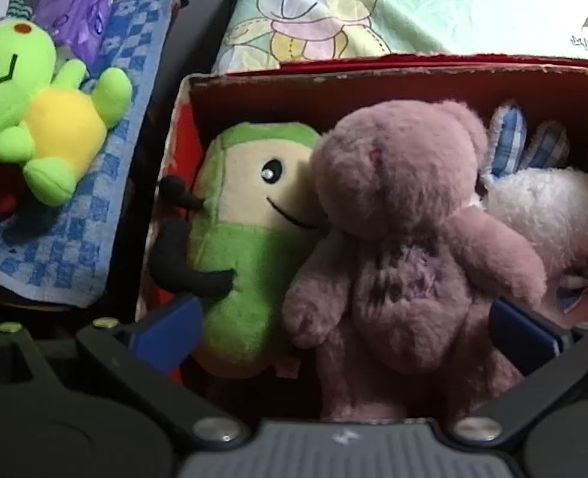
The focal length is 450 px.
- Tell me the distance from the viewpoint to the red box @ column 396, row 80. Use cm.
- Around 21.0 cm.
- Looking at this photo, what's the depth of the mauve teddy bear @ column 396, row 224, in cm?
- Approximately 15.4 cm.
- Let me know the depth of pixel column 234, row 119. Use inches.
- Pixel column 234, row 119 sits about 9.1 in away.
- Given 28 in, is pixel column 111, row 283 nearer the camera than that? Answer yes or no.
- Yes.
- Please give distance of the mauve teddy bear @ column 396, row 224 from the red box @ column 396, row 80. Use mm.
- My estimate is 95 mm.
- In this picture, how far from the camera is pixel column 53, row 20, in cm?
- Approximately 41.7 cm.
